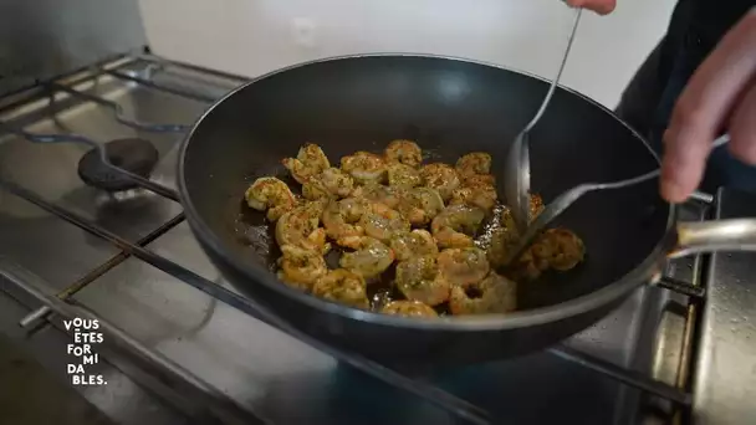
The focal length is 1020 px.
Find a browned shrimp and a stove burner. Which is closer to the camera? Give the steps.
Browned shrimp: pixel (485, 297), depth ≈ 60.1 cm
Stove burner: pixel (119, 158), depth ≈ 76.0 cm
Comparison: 60.1 < 76.0
Closer: browned shrimp
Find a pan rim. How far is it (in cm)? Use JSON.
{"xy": [428, 324], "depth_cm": 48.2}
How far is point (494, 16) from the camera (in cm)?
83.8
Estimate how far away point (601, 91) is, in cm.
84.1
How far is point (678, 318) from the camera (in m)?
0.615
